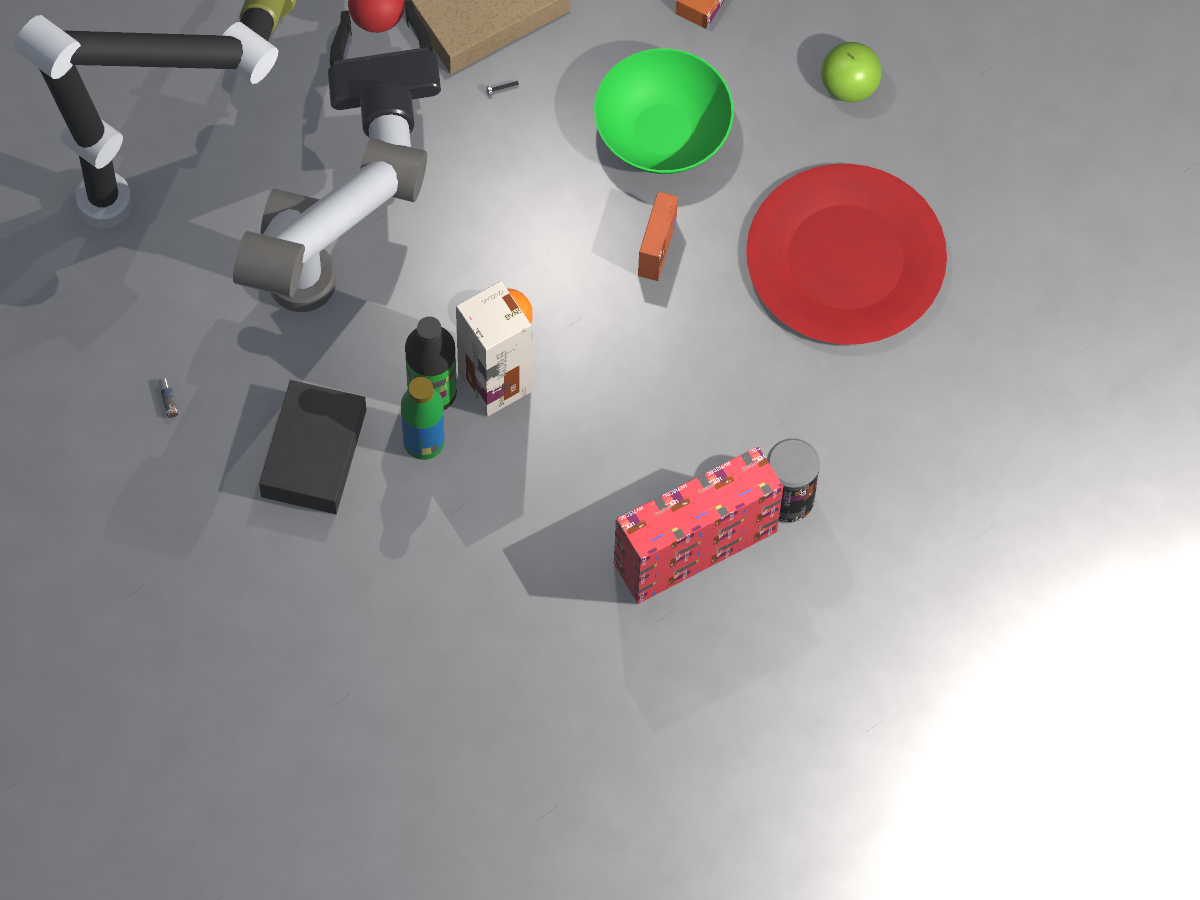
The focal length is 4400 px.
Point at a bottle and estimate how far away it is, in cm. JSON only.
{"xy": [432, 358], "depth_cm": 545.3}
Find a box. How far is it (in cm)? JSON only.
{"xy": [657, 236], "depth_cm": 561.0}
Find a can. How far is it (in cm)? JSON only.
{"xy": [795, 476], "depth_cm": 542.9}
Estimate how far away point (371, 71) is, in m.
5.641
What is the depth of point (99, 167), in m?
5.522
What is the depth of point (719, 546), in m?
5.462
